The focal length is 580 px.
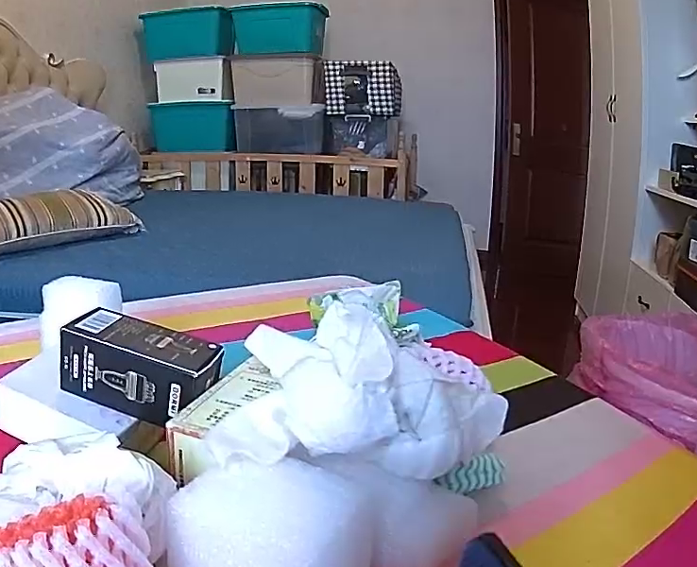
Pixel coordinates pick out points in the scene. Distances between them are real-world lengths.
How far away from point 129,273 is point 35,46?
216.4cm

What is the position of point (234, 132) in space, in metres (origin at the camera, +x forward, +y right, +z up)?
(3.631, -0.694, 0.982)

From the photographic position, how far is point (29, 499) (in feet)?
0.620

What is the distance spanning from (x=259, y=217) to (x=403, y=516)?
170.6 cm

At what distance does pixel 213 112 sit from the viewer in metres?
3.589

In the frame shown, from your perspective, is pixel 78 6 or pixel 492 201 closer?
pixel 78 6

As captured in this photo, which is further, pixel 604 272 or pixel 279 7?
pixel 279 7

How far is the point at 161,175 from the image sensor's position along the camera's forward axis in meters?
3.594

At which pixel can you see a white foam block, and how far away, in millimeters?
(270,548), 178 millimeters

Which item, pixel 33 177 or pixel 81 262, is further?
pixel 33 177

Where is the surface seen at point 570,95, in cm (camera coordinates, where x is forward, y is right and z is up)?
(379.4, 161.4, 135.3)

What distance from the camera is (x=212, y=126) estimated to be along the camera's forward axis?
3619mm

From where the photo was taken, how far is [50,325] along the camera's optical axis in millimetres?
364

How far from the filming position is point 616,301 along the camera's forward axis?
2.363 meters

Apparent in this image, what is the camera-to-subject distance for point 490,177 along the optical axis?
13.945 ft

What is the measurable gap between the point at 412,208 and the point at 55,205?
1.375 m

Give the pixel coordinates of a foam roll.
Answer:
(72, 302)

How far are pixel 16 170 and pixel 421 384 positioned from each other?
1.955m

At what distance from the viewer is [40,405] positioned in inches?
11.16
